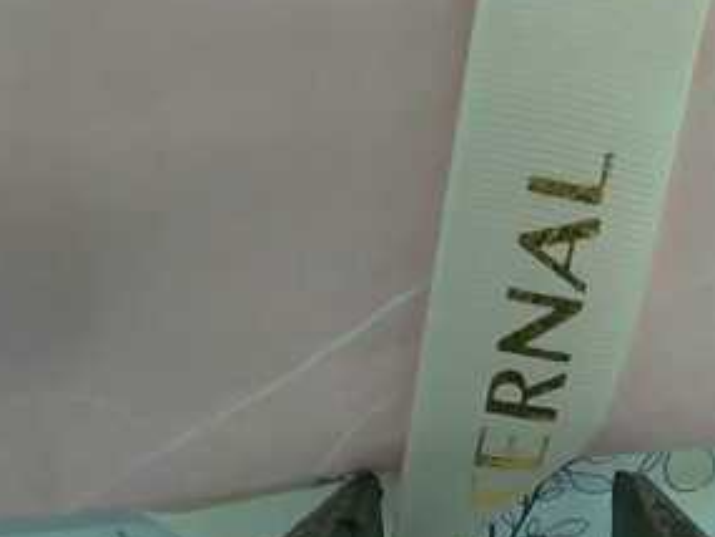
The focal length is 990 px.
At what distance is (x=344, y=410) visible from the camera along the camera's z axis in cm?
13.9

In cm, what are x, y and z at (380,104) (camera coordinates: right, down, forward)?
(0.3, -2.0, 12.2)

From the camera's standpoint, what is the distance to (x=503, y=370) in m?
0.123

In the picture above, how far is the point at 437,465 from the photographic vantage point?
0.132 meters

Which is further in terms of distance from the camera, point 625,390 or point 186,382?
point 186,382

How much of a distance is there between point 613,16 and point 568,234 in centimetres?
2.5

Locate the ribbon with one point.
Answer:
[568,196]

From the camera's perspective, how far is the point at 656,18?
0.108m

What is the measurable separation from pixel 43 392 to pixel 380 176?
0.197ft

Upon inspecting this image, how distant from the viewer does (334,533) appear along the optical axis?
117 mm

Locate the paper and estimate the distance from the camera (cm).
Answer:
[68, 146], 13.0 cm

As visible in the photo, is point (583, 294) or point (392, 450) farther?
point (392, 450)

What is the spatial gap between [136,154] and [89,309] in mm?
24

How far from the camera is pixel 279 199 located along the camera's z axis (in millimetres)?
130

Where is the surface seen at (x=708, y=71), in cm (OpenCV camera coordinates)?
(3.9, -2.2, 10.8)

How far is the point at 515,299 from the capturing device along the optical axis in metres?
0.120

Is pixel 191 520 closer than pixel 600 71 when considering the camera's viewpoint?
No

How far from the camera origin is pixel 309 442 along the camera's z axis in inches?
5.65
